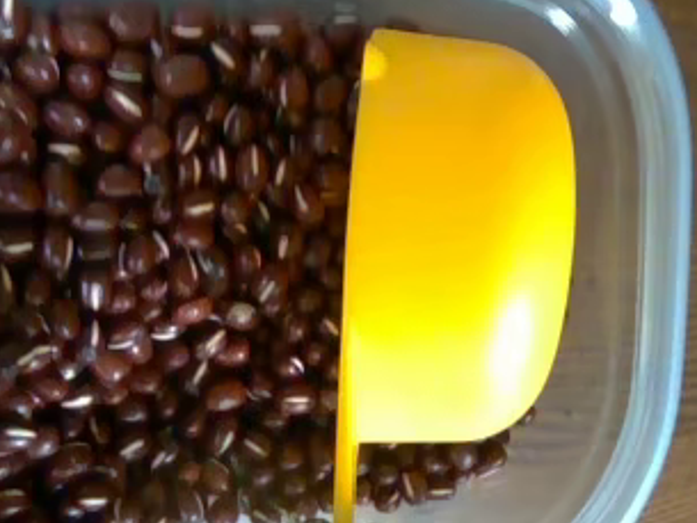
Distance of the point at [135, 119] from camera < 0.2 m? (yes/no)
Yes

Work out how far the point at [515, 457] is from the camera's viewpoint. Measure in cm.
22.4 cm

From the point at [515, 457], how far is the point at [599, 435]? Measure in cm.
3.8 cm

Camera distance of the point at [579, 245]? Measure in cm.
22.9 cm

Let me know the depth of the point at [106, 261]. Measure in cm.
11.3 cm

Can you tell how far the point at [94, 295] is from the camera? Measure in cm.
11.1 cm

